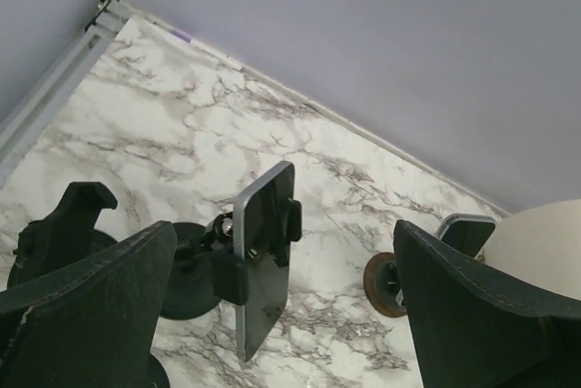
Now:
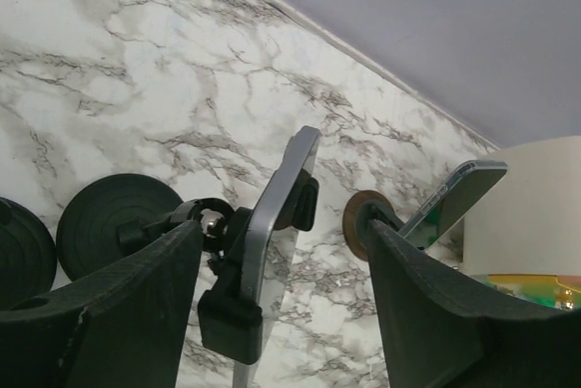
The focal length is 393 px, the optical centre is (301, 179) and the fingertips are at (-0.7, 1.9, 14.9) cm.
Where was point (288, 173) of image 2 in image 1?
[263, 179]
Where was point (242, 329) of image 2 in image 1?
[230, 269]
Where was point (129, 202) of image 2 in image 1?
[186, 242]
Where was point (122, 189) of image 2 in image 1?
[182, 232]
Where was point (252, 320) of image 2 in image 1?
[238, 267]
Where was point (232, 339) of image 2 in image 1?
[224, 278]
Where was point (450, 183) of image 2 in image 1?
[442, 231]
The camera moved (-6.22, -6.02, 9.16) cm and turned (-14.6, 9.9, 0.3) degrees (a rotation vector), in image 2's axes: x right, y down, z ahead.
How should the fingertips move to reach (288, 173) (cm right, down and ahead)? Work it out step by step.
In image 1: (263, 179)
Lens distortion: small
Without the rotation = (263, 179) rotated by (14.6, -9.9, -0.3) degrees = (189, 75)
Disparity in x = 189 - 288 = -99 px
Pixels from centre = 189 - 301 = -112 px
Depth = (focal length × move right - pixels from centre × move ahead) / disparity = (393 × (-6.22) - (-112) × 9.16) / (-99) = (-2444.46 - (-1025.92)) / (-99) = -1418.54 / (-99) = 14.3 cm
Right of the camera = (x - centre x) × depth / focal length = (288 - 301) × 14.3 / 393 = -0.5 cm
Down from the camera = (y - centre y) × depth / focal length = (173 - 179) × 14.3 / 393 = -0.2 cm
From the fingertips = (right, down, depth) - fingertips = (-0.5, -0.2, 14.3) - (-0.7, 1.9, 14.9) = (0.2, -2.1, -0.6) cm
Would closing now pinch that exact spot? no
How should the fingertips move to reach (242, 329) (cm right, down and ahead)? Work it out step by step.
In image 1: (230, 269)
Lens distortion: small
Without the rotation = (230, 269) rotated by (14.6, -9.9, -0.3) degrees = (160, 169)
Disparity in y = 169 - 329 = -160 px
Pixels from centre = 169 - 179 = -10 px
Depth = (focal length × move down - pixels from centre × move ahead) / disparity = (393 × (-6.02) - (-10) × 9.16) / (-160) = (-2365.86 - (-91.6)) / (-160) = -2274.26 / (-160) = 14.2 cm
Right of the camera = (x - centre x) × depth / focal length = (242 - 301) × 14.2 / 393 = -2.1 cm
Down from the camera = (y - centre y) × depth / focal length = (329 - 179) × 14.2 / 393 = 5.4 cm
From the fingertips = (right, down, depth) - fingertips = (-2.1, 5.4, 14.2) - (-0.7, 1.9, 14.9) = (-1.4, 3.5, -0.7) cm
Would closing now pinch that exact spot? maybe
